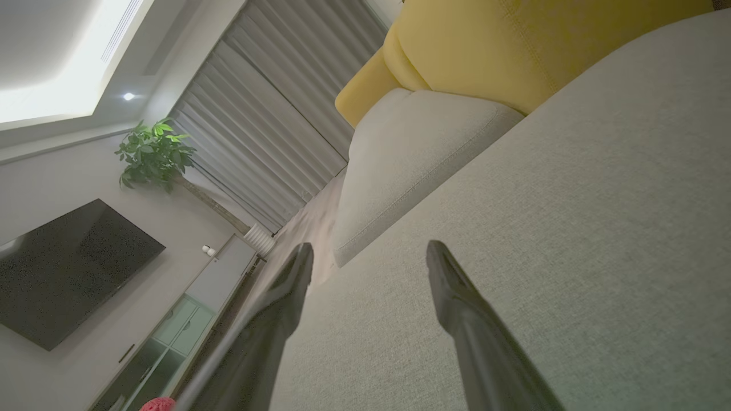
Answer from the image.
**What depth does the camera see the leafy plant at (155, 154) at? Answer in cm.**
about 303.9 cm

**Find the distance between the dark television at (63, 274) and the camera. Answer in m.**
about 1.958 m

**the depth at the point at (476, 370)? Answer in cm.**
about 6.5 cm

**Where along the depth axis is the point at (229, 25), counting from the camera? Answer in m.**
about 3.174 m

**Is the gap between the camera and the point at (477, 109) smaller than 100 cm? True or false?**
true

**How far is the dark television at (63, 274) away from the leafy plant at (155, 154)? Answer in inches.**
about 62.3 in

